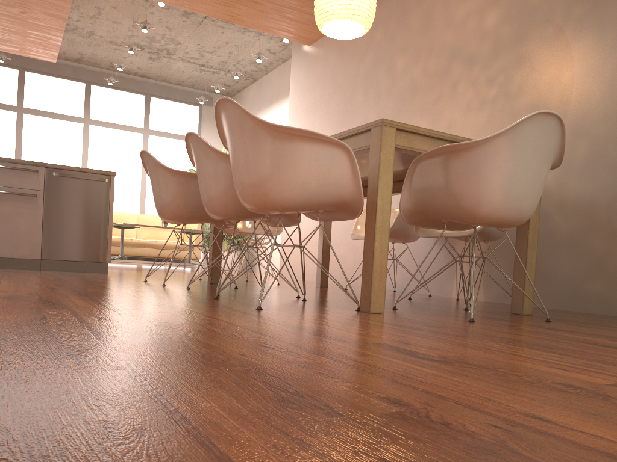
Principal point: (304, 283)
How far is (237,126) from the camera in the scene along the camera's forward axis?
220 centimetres

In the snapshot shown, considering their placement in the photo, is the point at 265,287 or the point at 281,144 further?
the point at 265,287

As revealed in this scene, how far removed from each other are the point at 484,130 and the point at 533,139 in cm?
191

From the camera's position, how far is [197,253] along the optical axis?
27.7 feet

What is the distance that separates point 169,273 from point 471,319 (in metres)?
4.20

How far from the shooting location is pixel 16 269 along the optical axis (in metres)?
4.34

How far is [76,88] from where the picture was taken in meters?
9.14

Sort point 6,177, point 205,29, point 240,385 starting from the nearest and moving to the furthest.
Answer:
1. point 240,385
2. point 6,177
3. point 205,29

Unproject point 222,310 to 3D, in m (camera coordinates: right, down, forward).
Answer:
(-0.30, 0.10, 1.96)

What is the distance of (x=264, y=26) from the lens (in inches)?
232

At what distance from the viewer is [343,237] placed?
18.2 feet

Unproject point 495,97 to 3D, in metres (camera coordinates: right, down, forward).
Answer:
(1.39, -1.34, 3.86)

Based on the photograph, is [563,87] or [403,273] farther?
[403,273]

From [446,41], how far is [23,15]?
4385 millimetres

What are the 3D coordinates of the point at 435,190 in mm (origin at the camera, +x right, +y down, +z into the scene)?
(575, -406, 2337)

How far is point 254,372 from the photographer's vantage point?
0.91m

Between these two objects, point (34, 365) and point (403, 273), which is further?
point (403, 273)

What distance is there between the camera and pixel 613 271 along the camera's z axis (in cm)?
307

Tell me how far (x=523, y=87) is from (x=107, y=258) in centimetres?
359

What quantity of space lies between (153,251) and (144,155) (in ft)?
15.9

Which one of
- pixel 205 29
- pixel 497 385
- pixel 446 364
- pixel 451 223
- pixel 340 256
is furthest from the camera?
pixel 205 29

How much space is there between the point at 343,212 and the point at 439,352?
4.12ft

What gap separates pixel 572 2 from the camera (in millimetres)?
3354
